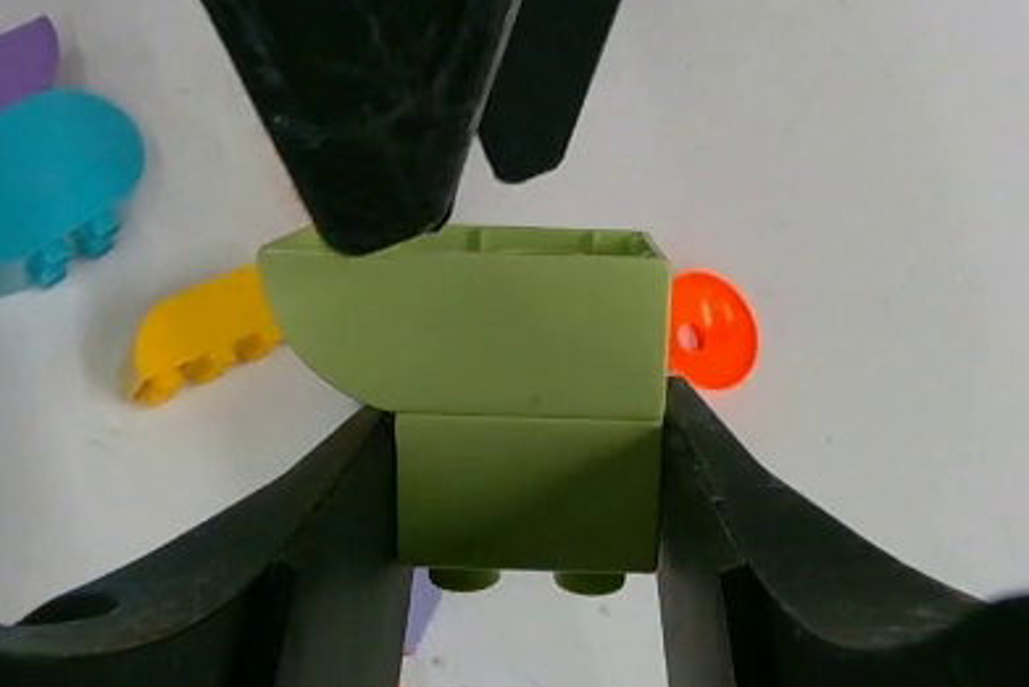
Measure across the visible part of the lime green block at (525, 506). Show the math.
Physical span ≈ 1.9 cm
Opposite edges: (523, 568), (529, 418)
Apparent span = √((529 − 523)² + (568 − 418)²) = 150 px
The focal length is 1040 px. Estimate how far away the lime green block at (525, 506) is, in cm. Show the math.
Depth = focal length × physical span / apparent span = 1040 × 1.9 / 150 = 13.2 cm
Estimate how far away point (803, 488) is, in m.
0.42
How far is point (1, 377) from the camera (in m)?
0.29
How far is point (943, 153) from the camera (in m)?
0.54
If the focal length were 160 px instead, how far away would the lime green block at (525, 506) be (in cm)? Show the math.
Depth = focal length × physical span / apparent span = 160 × 1.9 / 150 = 2.0 cm
